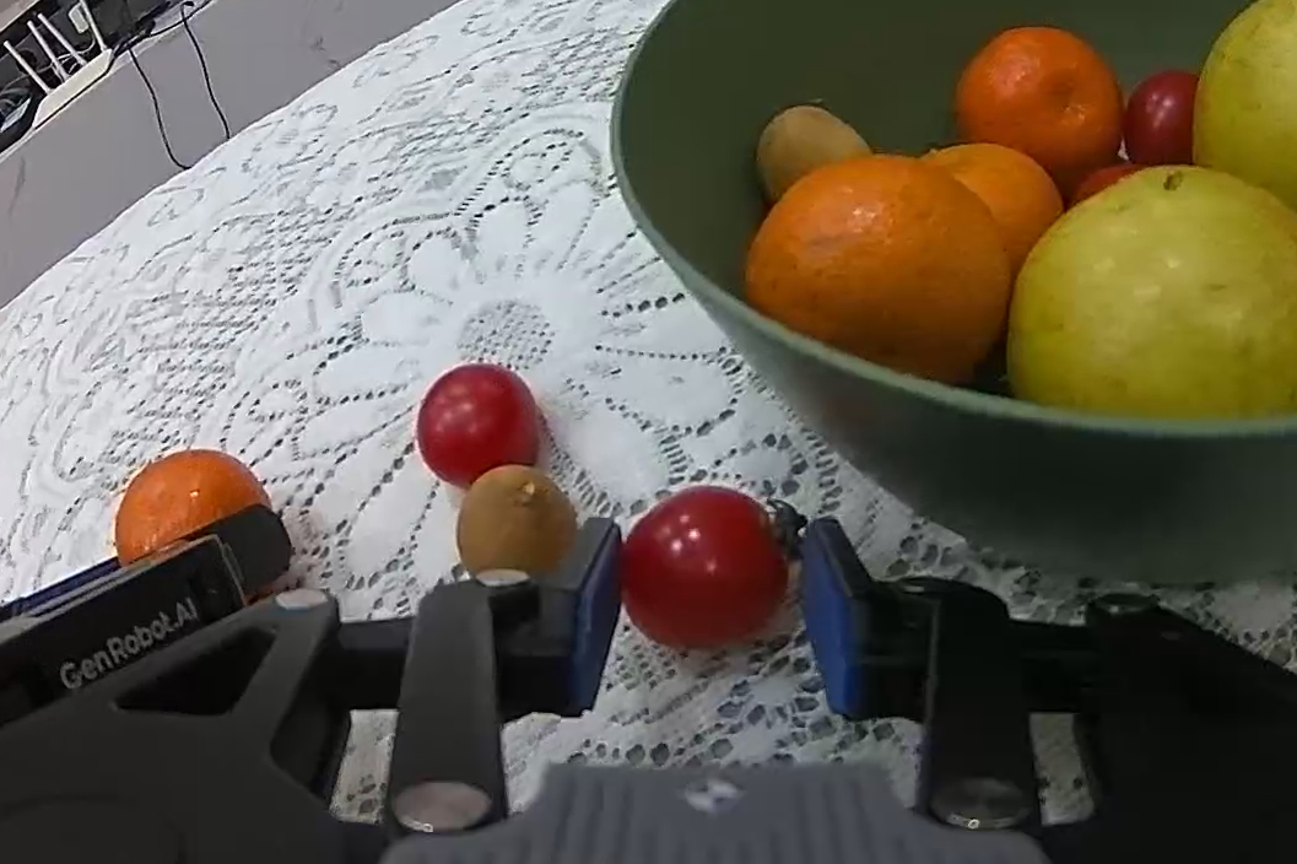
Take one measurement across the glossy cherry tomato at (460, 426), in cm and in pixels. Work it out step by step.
Physical size ≈ 3.0 cm
Opposite edges: (418, 441), (535, 401)
Apparent size = sqrt((535 - 418)^2 + (441 - 401)^2) = 124 px
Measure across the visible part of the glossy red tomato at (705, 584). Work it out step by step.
Physical size ≈ 2.6 cm
Opposite edges: (671, 497), (729, 644)
Apparent size = sqrt((729 - 671)^2 + (644 - 497)^2) = 158 px
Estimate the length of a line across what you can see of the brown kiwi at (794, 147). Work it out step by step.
Physical size ≈ 2.1 cm
Opposite edges: (757, 167), (843, 123)
Apparent size = sqrt((843 - 757)^2 + (167 - 123)^2) = 97 px
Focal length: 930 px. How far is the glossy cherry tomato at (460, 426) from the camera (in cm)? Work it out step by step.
Distance = focal length * physical size / apparent size = 930 * 3.0 / 124 = 22.5 cm
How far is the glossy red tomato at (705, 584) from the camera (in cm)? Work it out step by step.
Distance = focal length * physical size / apparent size = 930 * 2.6 / 158 = 15.3 cm
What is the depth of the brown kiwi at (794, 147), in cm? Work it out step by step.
Distance = focal length * physical size / apparent size = 930 * 2.1 / 97 = 20.1 cm
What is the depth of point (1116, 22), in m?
0.228
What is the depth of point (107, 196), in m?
1.466
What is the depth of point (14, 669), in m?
0.096
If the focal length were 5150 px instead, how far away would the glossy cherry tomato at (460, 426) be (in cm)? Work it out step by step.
Distance = focal length * physical size / apparent size = 5150 * 3.0 / 124 = 124.6 cm
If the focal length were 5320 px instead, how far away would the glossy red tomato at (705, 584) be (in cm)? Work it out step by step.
Distance = focal length * physical size / apparent size = 5320 * 2.6 / 158 = 87.5 cm
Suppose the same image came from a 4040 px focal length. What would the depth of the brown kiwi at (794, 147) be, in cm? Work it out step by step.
Distance = focal length * physical size / apparent size = 4040 * 2.1 / 97 = 87.5 cm
